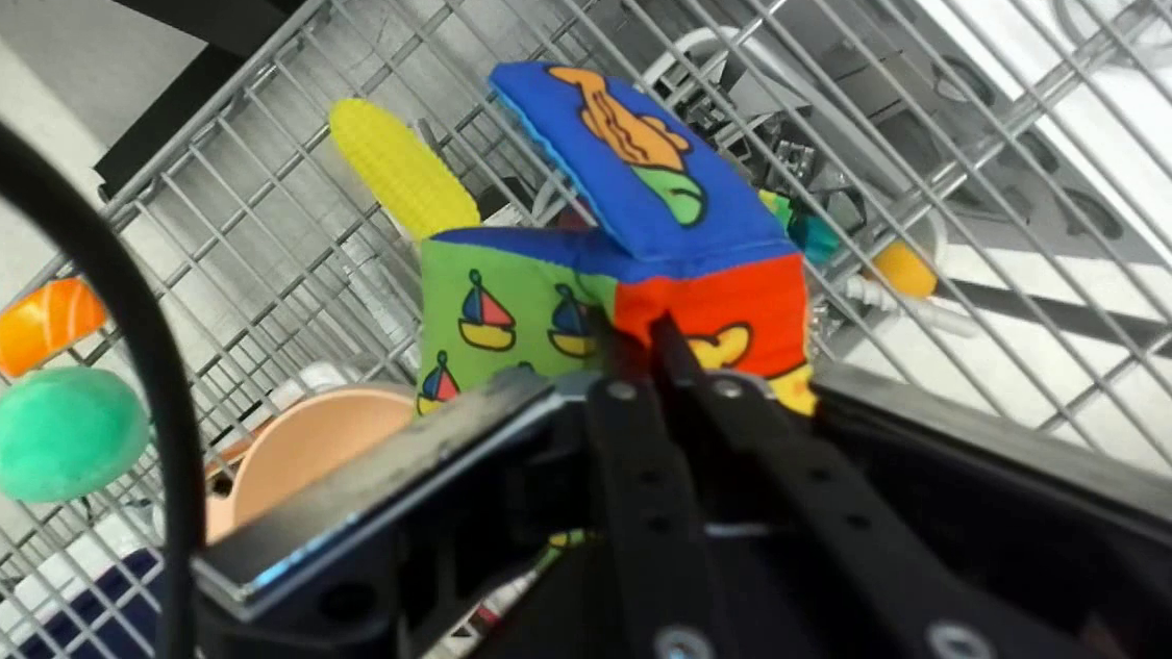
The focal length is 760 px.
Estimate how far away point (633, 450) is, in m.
0.107
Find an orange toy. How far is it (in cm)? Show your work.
Location: (58, 313)
Edges: (25, 298), (58, 352)
Apparent size = √((58 − 25)² + (352 − 298)²) = 63 px
Real size ≈ 3.0 cm
Depth = focal length × real size / apparent size = 760 × 3.0 / 63 = 36.2 cm
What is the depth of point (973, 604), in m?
0.074
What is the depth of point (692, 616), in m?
0.073
